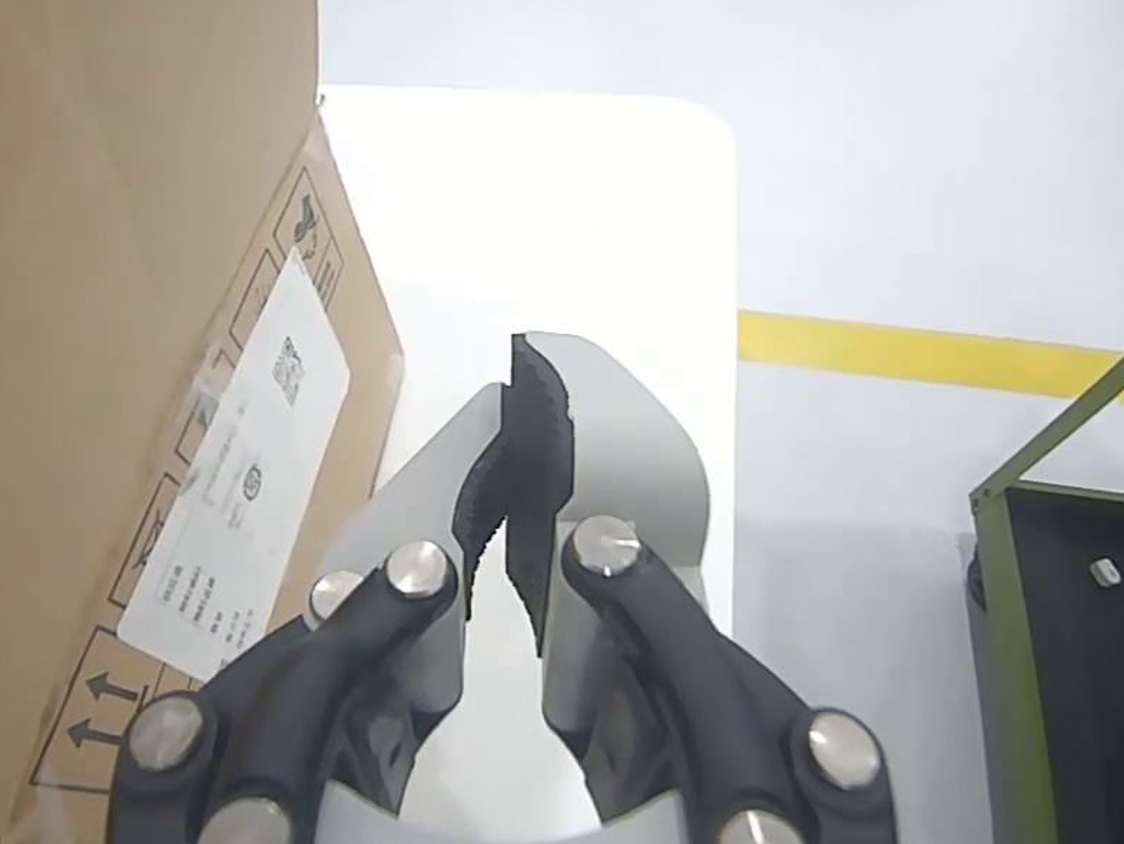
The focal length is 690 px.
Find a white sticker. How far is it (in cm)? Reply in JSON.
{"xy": [204, 595], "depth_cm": 19.9}
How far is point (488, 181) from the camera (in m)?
0.44
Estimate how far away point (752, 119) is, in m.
1.40
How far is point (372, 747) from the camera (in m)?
0.08
